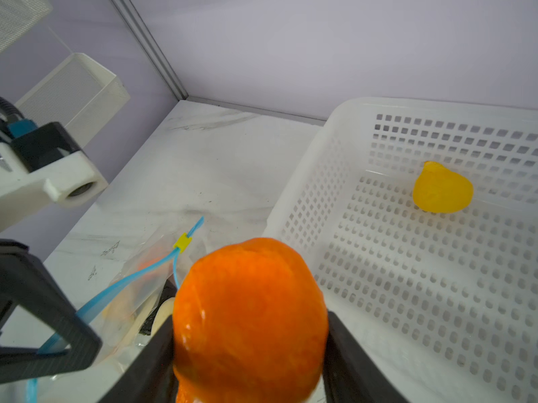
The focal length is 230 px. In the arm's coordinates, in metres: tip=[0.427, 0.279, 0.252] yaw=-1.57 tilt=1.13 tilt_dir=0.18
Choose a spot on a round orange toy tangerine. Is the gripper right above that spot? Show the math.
Round orange toy tangerine: pixel (250, 313)
Going straight down, the gripper lands at: (246, 324)
Error right in the picture ≈ 0.009 m
Error up in the picture ≈ 0.000 m
Picture right, in the arm's axes = (cos(yaw), sin(yaw)) = (cos(-1.57), sin(-1.57)) = (0.001, -1.000)
Picture up, in the arm's axes = (-sin(yaw), cos(yaw)) = (1.000, 0.001)
Move = error right · picture right + error up · picture up = 0.009 · (0.001, -1.000) + 0.000 · (1.000, 0.001) = (0.000, -0.009) m
Target = tip + move = (0.427, 0.279) + (0.000, -0.009) = (0.427, 0.270) m
Distance to move = √(0.000² + (-0.009)²) = 0.009 m
Lined up (within 0.02 m)? 0.009 < 0.02, so yes
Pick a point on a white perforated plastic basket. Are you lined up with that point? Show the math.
White perforated plastic basket: pixel (310, 195)
Going straight down, the gripper lands at: (246, 324)
Error right in the picture ≈ 0.031 m
Error up in the picture ≈ 0.153 m
Picture right, in the arm's axes = (cos(yaw), sin(yaw)) = (cos(-1.57), sin(-1.57)) = (0.001, -1.000)
Picture up, in the arm's axes = (-sin(yaw), cos(yaw)) = (1.000, 0.001)
Move = error right · picture right + error up · picture up = 0.031 · (0.001, -1.000) + 0.153 · (1.000, 0.001) = (0.153, -0.031) m
Target = tip + move = (0.427, 0.279) + (0.153, -0.031) = (0.580, 0.248) m
Distance to move = √(0.153² + (-0.031)²) = 0.156 m
Lined up (within 0.02 m)? 0.156 ≥ 0.02, so no
